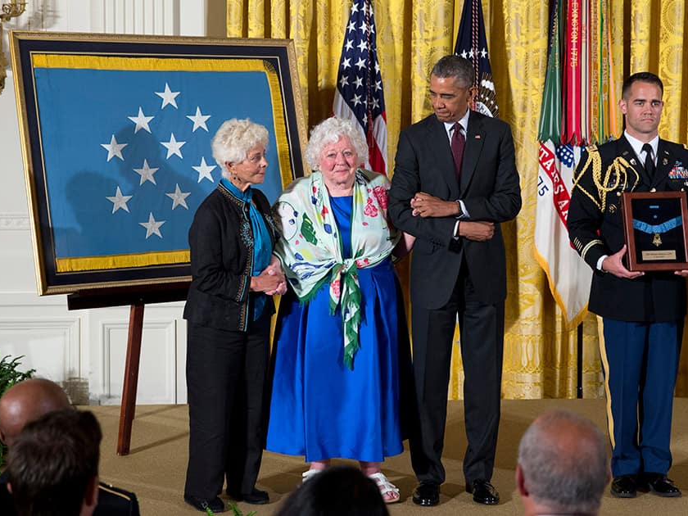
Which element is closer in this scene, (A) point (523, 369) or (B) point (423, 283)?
(B) point (423, 283)

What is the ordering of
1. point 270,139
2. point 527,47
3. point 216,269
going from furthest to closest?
point 527,47, point 270,139, point 216,269

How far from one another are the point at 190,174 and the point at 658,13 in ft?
10.4

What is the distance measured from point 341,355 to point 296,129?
138 cm

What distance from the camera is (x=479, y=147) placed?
13.8 feet

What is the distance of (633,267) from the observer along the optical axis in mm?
4140

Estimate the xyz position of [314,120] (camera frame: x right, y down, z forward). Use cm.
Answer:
(-18, -82, 627)

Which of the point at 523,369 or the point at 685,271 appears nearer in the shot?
the point at 685,271

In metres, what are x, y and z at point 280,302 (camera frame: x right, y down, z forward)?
(-0.26, 0.18, 4.27)

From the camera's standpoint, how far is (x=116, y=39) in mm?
4806

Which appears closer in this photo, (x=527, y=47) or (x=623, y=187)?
(x=623, y=187)

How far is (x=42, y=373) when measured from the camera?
19.9ft

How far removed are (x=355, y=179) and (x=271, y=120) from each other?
38.8 inches

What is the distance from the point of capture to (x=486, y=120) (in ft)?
14.0

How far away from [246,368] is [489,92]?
2.58 meters

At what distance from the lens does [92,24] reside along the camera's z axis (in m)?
5.97

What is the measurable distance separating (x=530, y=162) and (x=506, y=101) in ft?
1.35

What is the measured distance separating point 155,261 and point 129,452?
972mm

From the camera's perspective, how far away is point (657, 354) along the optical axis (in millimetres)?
4292

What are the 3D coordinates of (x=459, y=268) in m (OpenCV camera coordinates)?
(0.46, 0.04, 4.18)

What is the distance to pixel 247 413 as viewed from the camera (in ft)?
13.8

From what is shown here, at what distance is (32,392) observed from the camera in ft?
7.65

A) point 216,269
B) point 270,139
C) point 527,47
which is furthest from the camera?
point 527,47
